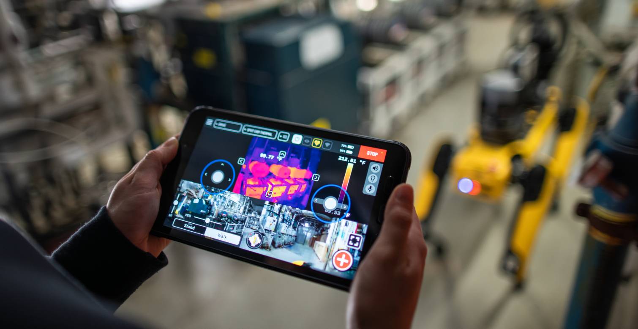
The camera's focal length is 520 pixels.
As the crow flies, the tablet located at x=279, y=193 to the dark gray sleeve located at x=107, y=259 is 0.174 m.
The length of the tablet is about 0.227 m.
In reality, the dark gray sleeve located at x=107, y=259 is 0.085 m wide.
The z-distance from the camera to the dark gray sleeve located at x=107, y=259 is 0.489 m.
